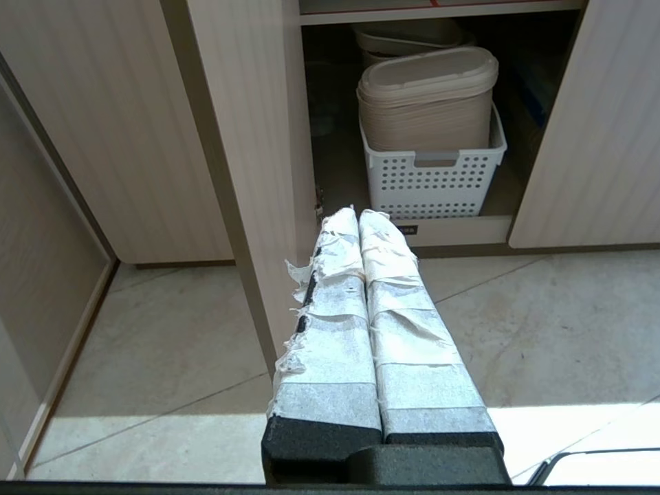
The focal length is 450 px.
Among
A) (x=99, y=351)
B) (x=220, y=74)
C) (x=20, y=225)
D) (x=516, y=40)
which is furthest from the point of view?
(x=516, y=40)

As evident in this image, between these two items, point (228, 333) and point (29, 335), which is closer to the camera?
point (29, 335)

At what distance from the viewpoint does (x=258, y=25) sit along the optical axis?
39.5cm

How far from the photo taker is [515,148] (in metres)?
0.99

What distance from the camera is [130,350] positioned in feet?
2.75

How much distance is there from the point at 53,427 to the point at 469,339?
0.75 m

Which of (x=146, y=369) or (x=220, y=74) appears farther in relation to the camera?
(x=146, y=369)

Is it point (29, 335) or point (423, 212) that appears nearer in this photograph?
point (29, 335)

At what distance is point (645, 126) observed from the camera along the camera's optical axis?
734 millimetres

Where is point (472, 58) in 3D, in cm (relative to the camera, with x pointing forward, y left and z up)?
(77.3, -24.5, 32.6)

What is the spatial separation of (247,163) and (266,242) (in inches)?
3.64

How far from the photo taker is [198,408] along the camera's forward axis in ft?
2.47

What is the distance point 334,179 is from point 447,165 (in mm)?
321

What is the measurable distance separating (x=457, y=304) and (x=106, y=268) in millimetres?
748

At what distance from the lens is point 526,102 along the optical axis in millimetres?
941

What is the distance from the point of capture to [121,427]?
2.398 ft

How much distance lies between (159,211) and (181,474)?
0.47 m

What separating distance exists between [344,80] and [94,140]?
738mm

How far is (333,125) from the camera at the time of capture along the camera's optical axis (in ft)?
4.03

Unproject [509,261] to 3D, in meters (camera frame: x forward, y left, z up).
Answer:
(0.971, -0.389, -0.031)

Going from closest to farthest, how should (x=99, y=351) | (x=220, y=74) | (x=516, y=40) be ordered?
(x=220, y=74), (x=99, y=351), (x=516, y=40)

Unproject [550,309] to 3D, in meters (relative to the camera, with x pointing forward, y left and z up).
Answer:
(0.880, -0.434, -0.122)

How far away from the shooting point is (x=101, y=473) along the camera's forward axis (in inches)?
27.13
